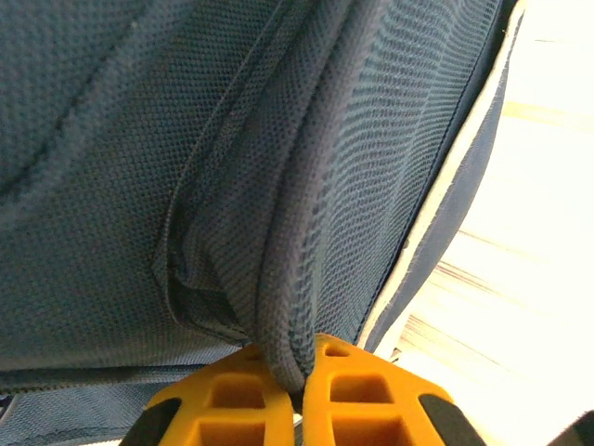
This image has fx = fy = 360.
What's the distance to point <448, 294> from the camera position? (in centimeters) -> Approximately 64.4 centimeters.
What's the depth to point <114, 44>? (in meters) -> Looks like 0.054 meters.
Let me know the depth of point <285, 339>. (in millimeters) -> 64 millimeters.
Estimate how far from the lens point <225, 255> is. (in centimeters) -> The depth is 6.6 centimeters.
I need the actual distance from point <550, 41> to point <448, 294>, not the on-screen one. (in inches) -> About 17.9 inches.
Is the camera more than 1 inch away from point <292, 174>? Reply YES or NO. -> YES
